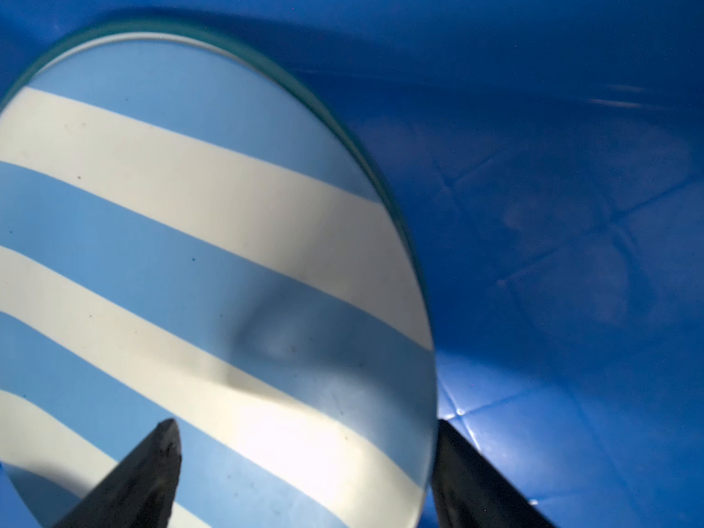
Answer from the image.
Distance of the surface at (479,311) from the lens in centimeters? 11.8 centimetres
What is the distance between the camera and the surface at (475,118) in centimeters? 10.7 centimetres
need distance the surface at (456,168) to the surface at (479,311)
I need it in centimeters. 4.7 centimetres
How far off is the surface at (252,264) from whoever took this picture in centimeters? 9.0 centimetres
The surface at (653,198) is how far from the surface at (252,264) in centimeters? 11.8 centimetres
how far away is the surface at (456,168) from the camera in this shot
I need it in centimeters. 11.1 centimetres
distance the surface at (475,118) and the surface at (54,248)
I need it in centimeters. 15.9 centimetres
